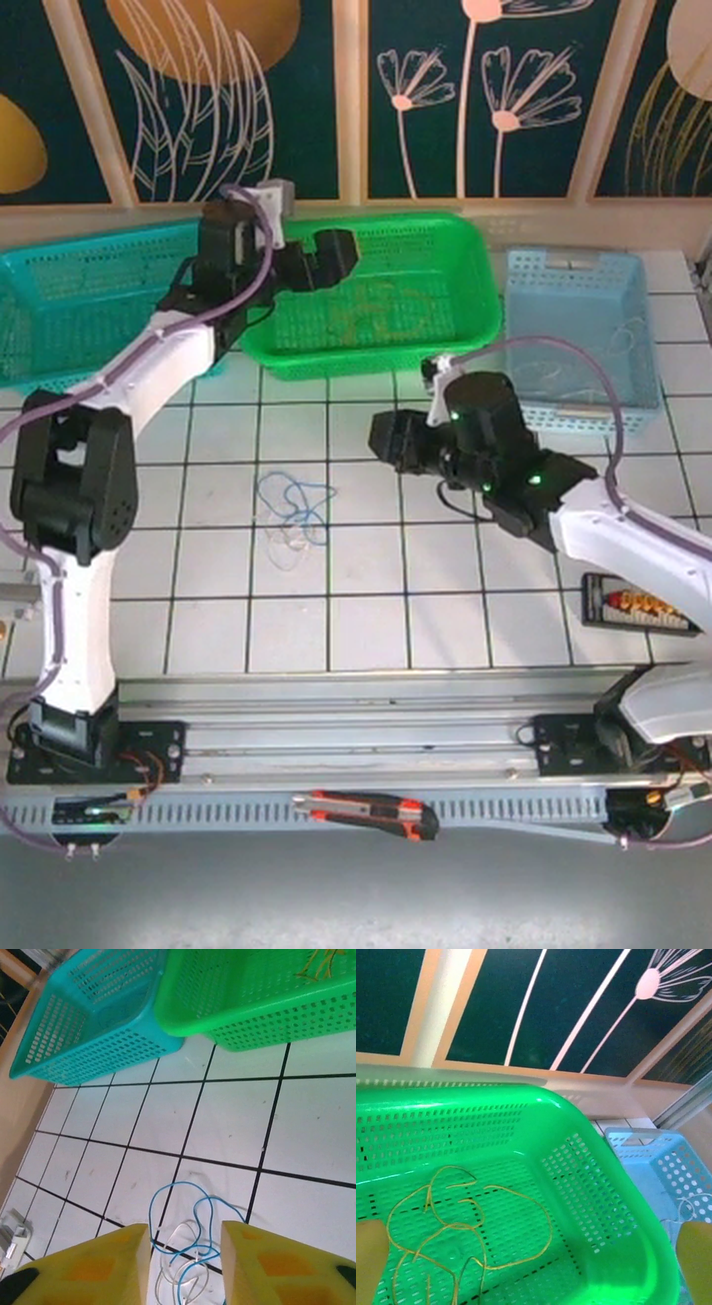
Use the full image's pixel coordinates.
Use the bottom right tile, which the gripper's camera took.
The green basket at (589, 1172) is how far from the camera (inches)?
14.0
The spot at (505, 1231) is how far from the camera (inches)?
12.7
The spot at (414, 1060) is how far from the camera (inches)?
10.7
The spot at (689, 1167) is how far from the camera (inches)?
19.8
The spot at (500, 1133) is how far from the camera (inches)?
14.5
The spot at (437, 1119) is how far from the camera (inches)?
11.3
